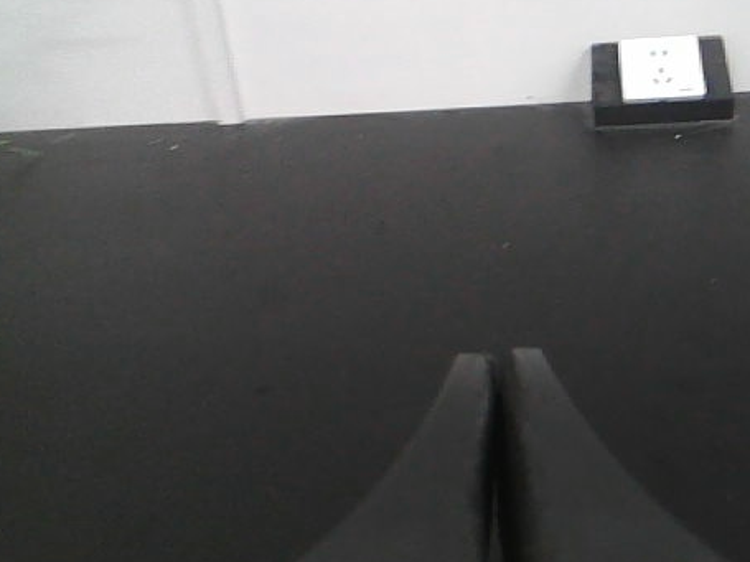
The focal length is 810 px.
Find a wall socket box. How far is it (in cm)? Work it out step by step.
Pixel: (660, 70)
Opposite edges: (621, 71), (703, 66)
Span in pixels = √((703 − 621)² + (71 − 66)²) = 82 px
True span ≈ 8.7 cm
Distance = focal length × true span ÷ span in pixels = 810 × 8.7 ÷ 82 = 85.9 cm
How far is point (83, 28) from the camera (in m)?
0.95
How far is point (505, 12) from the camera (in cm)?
90.8
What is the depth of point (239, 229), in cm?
72.3
